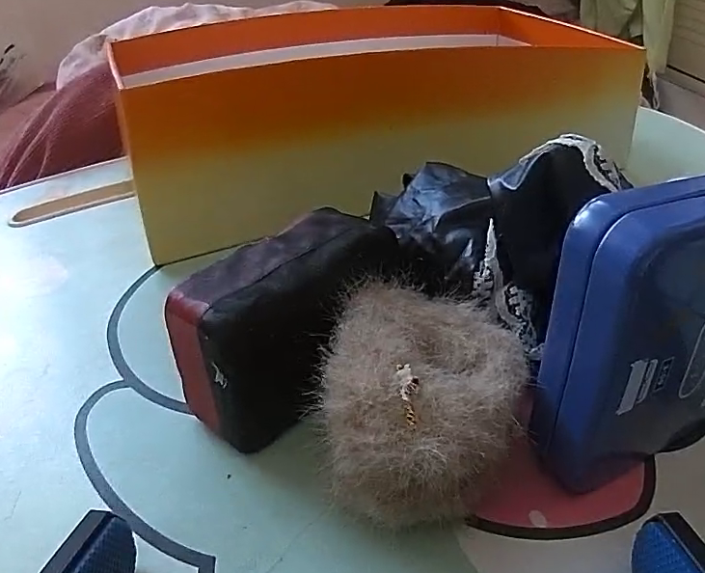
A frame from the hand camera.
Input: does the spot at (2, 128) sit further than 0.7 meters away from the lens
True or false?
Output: True.
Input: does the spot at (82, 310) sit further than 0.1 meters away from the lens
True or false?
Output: True.
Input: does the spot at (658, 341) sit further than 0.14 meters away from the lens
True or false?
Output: False.
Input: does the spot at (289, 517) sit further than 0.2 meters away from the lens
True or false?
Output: False.
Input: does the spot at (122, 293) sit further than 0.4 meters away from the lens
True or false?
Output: False.
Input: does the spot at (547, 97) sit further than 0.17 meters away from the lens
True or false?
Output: True.
